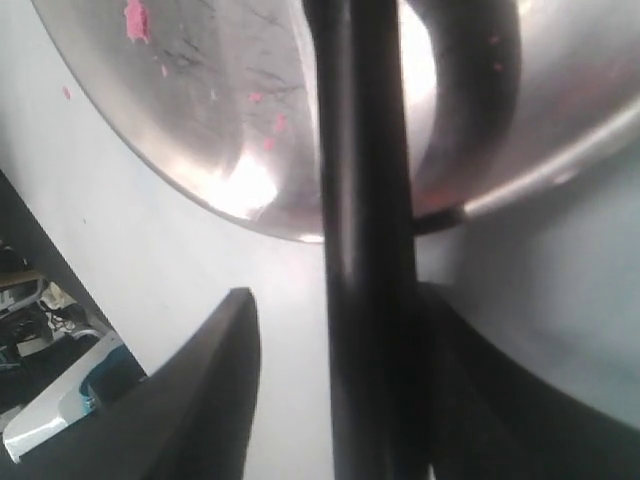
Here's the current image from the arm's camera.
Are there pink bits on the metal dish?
Yes, a few pink bits.
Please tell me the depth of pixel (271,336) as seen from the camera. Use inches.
Roughly 7 inches.
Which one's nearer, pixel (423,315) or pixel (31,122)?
Pixel (423,315).
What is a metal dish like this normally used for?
It is normally used for holding or serving food.
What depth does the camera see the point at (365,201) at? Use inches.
Roughly 4 inches.
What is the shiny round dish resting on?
The shiny round dish is on a white surface.
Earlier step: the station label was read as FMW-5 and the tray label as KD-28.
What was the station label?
FMW-5
